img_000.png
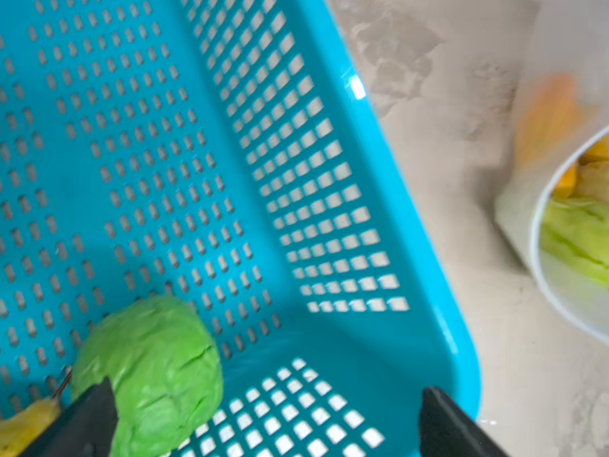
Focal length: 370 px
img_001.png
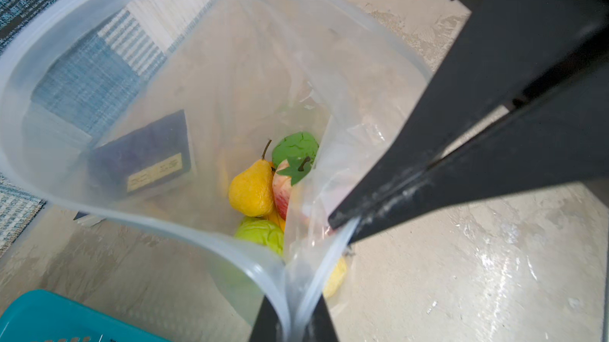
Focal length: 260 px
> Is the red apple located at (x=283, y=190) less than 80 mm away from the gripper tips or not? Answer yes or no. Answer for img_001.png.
No.
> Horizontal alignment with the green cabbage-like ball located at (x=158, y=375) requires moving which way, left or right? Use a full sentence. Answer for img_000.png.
To bring the tool in line with the green cabbage-like ball located at (x=158, y=375), nudge it left.
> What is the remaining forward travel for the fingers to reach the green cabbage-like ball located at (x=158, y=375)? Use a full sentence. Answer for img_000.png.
The remaining forward travel before the fingers are even with the green cabbage-like ball located at (x=158, y=375) is 48 mm.
